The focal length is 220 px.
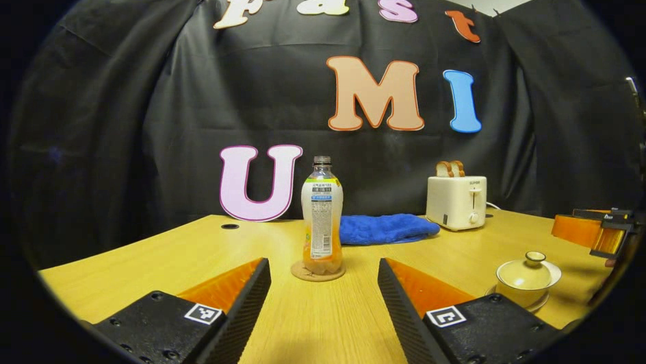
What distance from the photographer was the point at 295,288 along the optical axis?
277mm

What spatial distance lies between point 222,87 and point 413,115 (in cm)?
74.0

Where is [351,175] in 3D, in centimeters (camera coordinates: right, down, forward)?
(9.9, -2.4, 75.8)

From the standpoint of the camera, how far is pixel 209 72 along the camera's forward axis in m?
0.667

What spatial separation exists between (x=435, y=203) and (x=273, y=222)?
1.686 ft

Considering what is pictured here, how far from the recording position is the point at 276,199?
0.696 m

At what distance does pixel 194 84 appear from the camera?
66.1 cm

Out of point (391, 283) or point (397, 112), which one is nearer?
point (391, 283)

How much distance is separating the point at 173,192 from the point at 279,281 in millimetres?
608

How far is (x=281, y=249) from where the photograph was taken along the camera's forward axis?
446 mm

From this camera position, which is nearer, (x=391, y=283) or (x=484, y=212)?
(x=391, y=283)

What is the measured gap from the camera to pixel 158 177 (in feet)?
2.076

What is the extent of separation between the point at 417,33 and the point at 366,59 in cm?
33.4

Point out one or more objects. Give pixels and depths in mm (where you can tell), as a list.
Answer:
- water bottle (322, 214)
- white toaster (456, 201): 481 mm
- round coaster (310, 276): 307 mm
- blue towel (386, 227): 504 mm
- teacup (527, 274)
- wooden table (314, 334)

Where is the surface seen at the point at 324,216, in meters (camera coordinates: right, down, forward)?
(0.002, 0.053, 0.291)

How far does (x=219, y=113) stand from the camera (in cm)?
69.4

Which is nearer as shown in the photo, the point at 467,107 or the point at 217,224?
the point at 217,224

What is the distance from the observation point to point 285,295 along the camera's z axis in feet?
0.835
